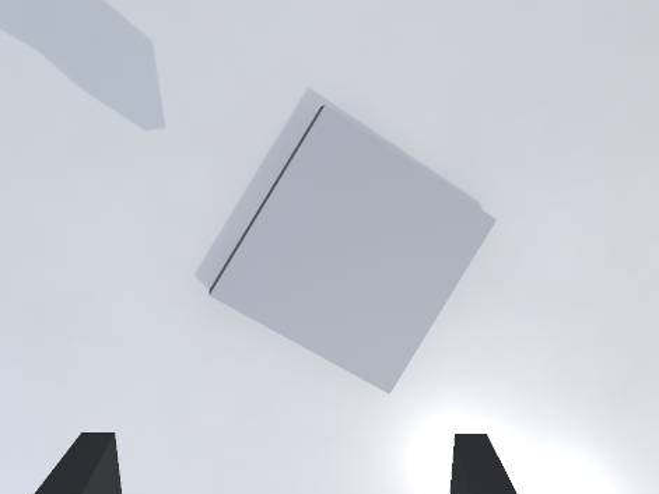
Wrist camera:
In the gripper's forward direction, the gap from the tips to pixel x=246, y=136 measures 12.8 centimeters.
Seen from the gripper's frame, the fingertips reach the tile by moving 1.7 centimeters right, 1.1 centimeters up and 11.8 centimeters forward.
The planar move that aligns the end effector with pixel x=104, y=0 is 6.8 centimeters left and 10.0 centimeters up.
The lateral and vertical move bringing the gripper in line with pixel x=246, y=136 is 2.2 centimeters left and 5.3 centimeters up.
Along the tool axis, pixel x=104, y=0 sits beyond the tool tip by 12.7 centimeters.
